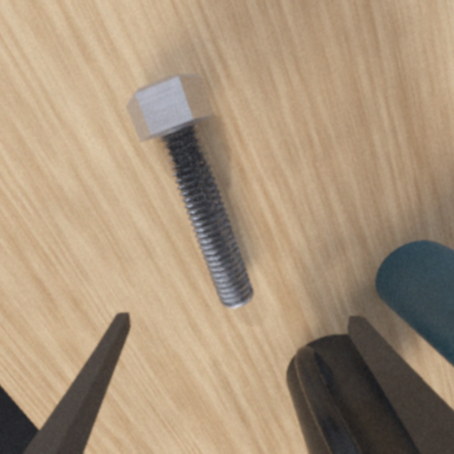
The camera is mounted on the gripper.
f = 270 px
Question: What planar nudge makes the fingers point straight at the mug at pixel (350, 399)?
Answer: right: 59 mm / down: 58 mm

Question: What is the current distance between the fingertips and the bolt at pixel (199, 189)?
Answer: around 59 mm

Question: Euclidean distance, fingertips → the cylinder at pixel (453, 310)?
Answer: around 91 mm

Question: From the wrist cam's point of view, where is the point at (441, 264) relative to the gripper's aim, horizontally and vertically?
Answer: right: 100 mm / up: 7 mm

